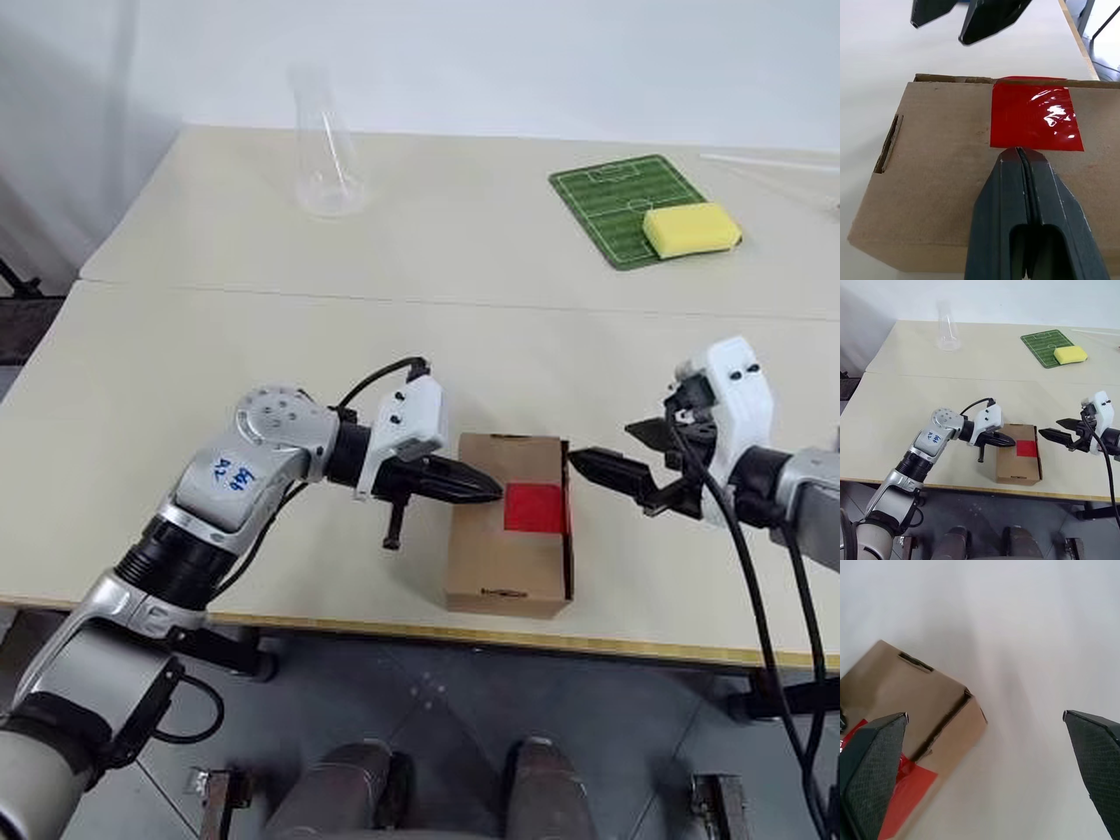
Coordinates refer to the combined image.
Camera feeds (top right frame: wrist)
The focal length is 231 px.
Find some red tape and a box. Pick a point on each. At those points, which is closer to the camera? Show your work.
Red tape: at (1035, 119), depth ≈ 12.1 cm
Box: at (956, 175), depth ≈ 9.7 cm
Compare the depths: 9.7 < 12.1
Closer: box
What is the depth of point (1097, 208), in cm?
9.0
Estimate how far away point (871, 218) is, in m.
0.084
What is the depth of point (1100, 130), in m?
0.117
